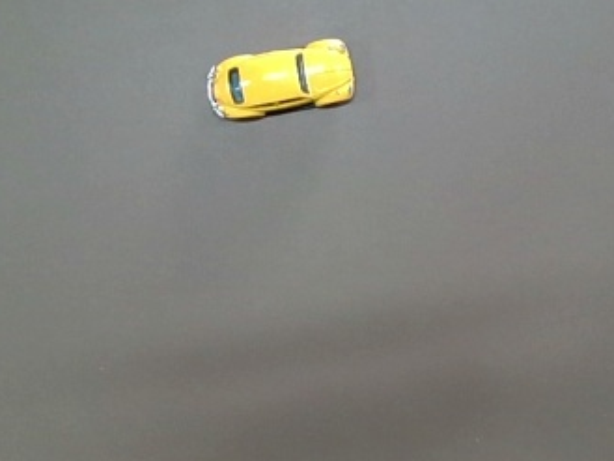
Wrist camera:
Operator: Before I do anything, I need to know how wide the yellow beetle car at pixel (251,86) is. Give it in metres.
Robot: It measures about 0.04 m.
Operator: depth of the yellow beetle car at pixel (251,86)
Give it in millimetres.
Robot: It's about 527 mm away.
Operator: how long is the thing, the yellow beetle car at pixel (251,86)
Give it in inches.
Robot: I make the yellow beetle car at pixel (251,86) about 4 in.
